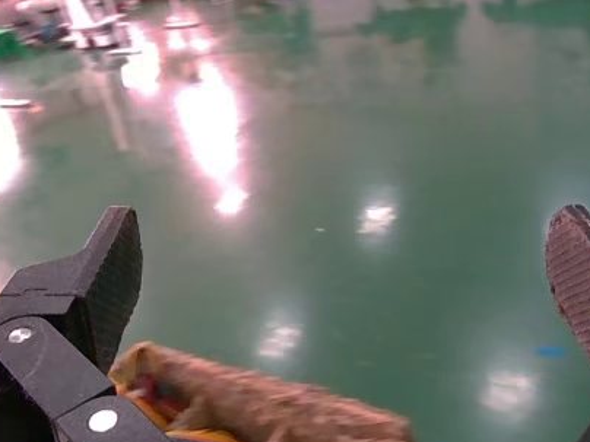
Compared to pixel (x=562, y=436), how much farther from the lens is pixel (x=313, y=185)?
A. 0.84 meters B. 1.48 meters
B
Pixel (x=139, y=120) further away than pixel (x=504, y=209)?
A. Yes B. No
A
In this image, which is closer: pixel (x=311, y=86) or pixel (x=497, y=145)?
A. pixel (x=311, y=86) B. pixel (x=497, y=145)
B
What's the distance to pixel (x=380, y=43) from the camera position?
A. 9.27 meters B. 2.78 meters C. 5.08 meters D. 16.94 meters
C
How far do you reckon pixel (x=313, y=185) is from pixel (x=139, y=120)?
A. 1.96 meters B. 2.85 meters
A
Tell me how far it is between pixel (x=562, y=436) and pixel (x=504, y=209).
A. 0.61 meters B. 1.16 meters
B
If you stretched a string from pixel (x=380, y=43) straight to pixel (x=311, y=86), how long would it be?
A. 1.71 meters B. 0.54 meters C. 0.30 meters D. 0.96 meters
D
